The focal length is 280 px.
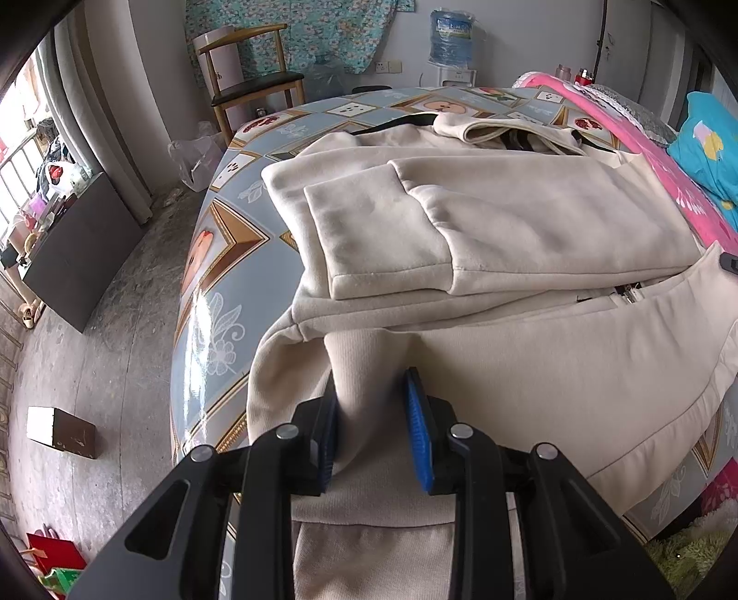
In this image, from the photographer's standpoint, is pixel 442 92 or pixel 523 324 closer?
pixel 523 324

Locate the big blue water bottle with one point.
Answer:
(450, 34)

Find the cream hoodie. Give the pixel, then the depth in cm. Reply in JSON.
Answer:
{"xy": [485, 216], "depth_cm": 16.1}

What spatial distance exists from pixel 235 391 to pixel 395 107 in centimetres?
41.7

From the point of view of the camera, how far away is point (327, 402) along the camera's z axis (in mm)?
95

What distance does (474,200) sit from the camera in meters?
0.17

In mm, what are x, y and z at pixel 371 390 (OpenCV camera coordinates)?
(1, 30, 104)

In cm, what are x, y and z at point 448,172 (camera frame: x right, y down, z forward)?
(6.2, -10.9, 20.1)

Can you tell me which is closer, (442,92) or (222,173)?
(222,173)

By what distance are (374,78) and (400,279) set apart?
1850mm

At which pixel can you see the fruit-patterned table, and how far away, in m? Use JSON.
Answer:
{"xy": [221, 231], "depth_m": 0.208}

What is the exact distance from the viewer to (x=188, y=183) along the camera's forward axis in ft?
3.40

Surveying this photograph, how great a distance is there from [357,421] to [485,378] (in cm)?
6.0

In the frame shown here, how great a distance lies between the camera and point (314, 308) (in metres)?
0.13

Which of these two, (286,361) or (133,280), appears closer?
(286,361)

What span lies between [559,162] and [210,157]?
1.36 metres

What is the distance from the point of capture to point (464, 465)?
0.07 metres

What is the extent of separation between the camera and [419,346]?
0.12 m

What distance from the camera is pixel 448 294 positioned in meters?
0.14

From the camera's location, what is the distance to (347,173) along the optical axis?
0.679 ft
